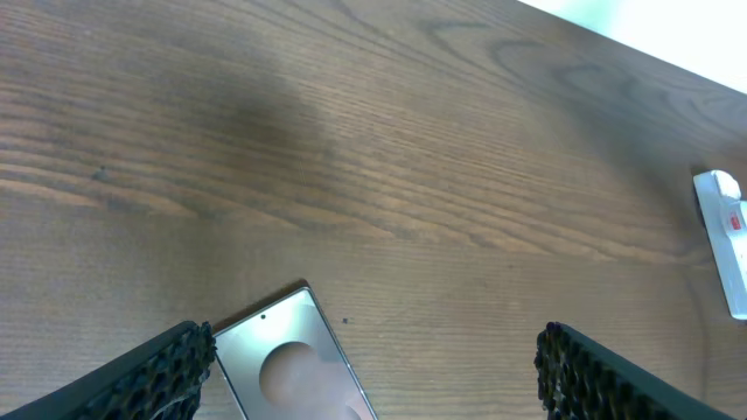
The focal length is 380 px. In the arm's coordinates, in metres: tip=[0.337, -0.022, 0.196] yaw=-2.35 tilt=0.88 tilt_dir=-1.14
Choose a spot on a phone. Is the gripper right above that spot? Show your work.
Phone: at (288, 373)
Where the gripper would land: (265, 344)
Offset right in the image ≈ 0.019 m
Offset up in the image ≈ -0.019 m
Image right, in the arm's axes = (cos(yaw), sin(yaw)) = (cos(-2.35), sin(-2.35)) = (-0.703, -0.711)
Image up, in the arm's axes = (-sin(yaw), cos(yaw)) = (0.711, -0.703)
Move = offset right × image right + offset up × image up = 0.019 × (-0.703, -0.711) + (-0.019) × (0.711, -0.703) = (-0.027, 0.000) m
New position = tip + move = (0.337, -0.022) + (-0.027, 0.000) = (0.310, -0.022) m
Distance to move = √((-0.027)² + 0.000²) = 0.027 m
Lined up (within 0.02 m)? 0.027 ≥ 0.02, so no
